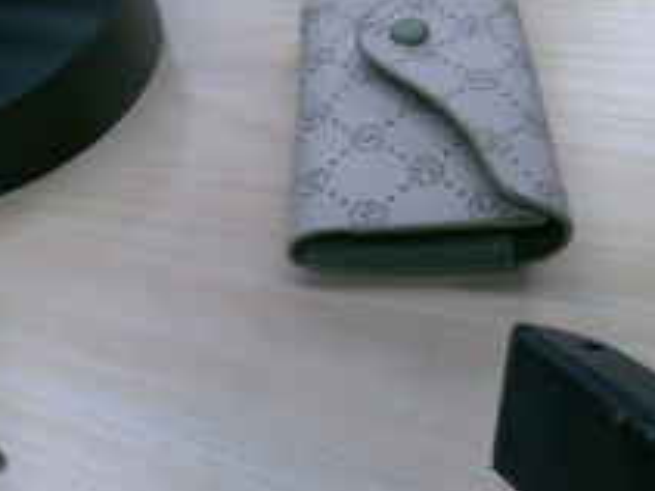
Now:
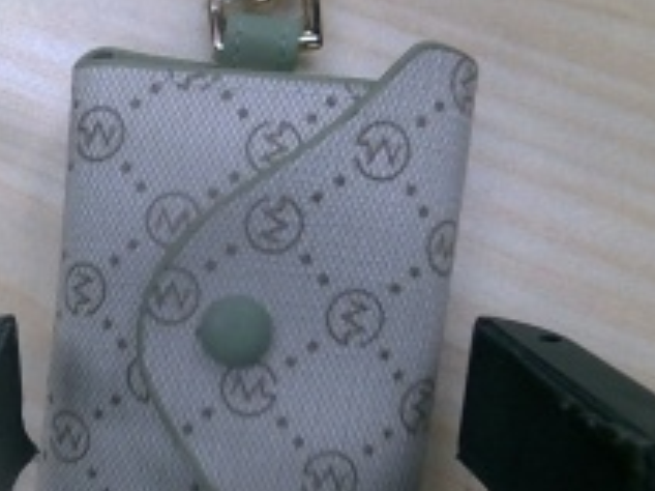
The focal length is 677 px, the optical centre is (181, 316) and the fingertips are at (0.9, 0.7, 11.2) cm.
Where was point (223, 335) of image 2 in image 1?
[404, 30]
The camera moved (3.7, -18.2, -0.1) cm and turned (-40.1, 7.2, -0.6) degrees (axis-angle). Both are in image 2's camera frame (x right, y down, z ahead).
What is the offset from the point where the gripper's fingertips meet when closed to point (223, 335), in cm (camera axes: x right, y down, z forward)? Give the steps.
Match in image 1: (404, 30)
Lens distortion: small
Corrected for the turn = (404, 30) rotated by (40.1, -7.2, 0.6) degrees = (486, -942)
Disparity in y = -942 - 335 = -1277 px
Pixels from centre = -942 - 316 = -1258 px
Depth = (focal length * move down - pixels from centre * move ahead) / disparity = (677 * (-18.2) - (-1258) * (-0.1)) / (-1277) = (-12321.4 - 125.8) / (-1277) = -12447.2 / (-1277) = 9.7 cm
Right of the camera = (x - centre x) * depth / focal length = (223 - 181) * 9.7 / 677 = 0.6 cm
Down from the camera = (y - centre y) * depth / focal length = (335 - 316) * 9.7 / 677 = 0.3 cm
From the fingertips = (right, down, depth) - fingertips = (0.6, 0.3, 9.7) - (0.9, 0.7, 11.2) = (-0.3, -0.4, -1.5) cm
Between the fingers? yes
